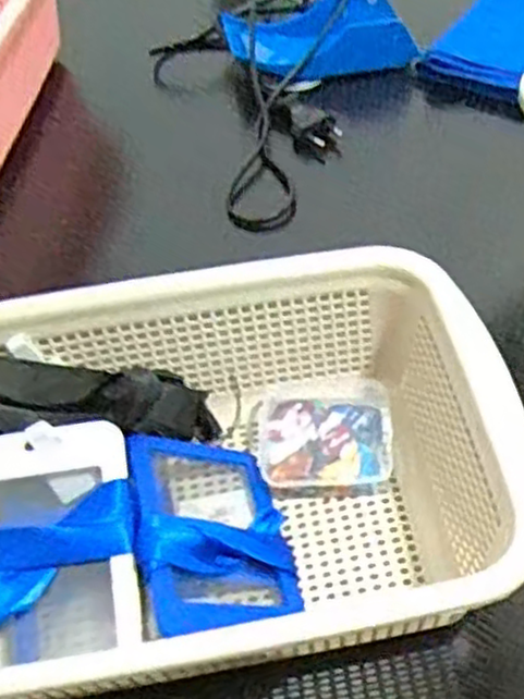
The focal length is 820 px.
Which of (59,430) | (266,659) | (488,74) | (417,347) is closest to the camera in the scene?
(266,659)

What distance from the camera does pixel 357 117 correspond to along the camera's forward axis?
2.100 feet

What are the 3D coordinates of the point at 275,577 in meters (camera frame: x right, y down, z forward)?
(0.006, 0.102, 0.362)

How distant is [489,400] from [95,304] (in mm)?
194

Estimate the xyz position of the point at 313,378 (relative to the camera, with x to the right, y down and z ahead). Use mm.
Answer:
(28, 16, 442)

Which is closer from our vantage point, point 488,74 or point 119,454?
point 119,454

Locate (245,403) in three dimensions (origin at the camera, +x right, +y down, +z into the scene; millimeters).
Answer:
(-8, 29, 439)

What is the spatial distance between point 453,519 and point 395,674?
0.076m

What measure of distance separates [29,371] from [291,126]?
302mm

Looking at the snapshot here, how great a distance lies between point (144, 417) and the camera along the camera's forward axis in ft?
1.273

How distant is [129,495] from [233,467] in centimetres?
7.4

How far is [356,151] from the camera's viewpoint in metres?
0.633

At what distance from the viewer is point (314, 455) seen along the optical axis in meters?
0.400

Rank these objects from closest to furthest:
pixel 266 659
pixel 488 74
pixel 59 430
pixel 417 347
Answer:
pixel 266 659
pixel 59 430
pixel 417 347
pixel 488 74

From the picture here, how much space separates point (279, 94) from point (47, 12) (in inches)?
7.71

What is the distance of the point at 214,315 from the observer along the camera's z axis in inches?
16.40

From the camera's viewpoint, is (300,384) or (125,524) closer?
(125,524)

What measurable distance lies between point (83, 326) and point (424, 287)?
0.542 ft

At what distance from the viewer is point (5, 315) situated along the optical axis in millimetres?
405

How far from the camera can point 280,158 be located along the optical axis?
62.7 centimetres

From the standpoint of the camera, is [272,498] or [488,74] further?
[488,74]

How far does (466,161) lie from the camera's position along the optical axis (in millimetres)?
672

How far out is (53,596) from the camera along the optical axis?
14.01 inches
